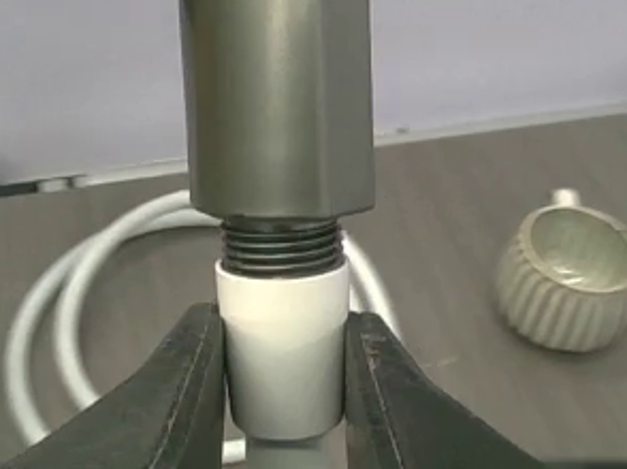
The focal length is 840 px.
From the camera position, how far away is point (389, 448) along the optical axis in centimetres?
8.5

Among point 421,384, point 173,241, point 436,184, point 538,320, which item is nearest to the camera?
point 421,384

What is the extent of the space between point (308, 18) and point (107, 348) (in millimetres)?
515

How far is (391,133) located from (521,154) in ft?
0.437

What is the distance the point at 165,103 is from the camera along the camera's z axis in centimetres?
77.2

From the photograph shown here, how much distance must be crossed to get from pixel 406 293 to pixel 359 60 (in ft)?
1.753

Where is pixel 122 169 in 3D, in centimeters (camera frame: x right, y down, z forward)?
(-18.3, -6.2, 79.9)

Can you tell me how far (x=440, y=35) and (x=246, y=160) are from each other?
707 mm

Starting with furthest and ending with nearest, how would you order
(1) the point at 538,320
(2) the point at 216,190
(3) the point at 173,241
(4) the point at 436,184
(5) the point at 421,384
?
(4) the point at 436,184 > (3) the point at 173,241 > (1) the point at 538,320 > (2) the point at 216,190 > (5) the point at 421,384

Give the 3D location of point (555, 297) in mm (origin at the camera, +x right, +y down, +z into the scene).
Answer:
(164, 43, 570)

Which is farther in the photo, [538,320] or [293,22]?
[538,320]

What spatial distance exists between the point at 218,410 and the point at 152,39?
645 millimetres

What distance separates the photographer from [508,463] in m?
0.080

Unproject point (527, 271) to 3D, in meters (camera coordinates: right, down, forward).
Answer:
(0.148, 0.026, 0.581)

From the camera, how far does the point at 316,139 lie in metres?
0.123

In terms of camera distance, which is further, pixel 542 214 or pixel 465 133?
pixel 465 133

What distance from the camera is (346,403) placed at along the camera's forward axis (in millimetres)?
134

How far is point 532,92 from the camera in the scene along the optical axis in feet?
2.866

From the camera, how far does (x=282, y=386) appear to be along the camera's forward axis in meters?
0.135

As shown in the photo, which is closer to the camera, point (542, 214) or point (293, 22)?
point (293, 22)

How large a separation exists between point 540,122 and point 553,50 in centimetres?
8.2

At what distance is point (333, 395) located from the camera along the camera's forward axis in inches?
5.48

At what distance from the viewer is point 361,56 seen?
125mm
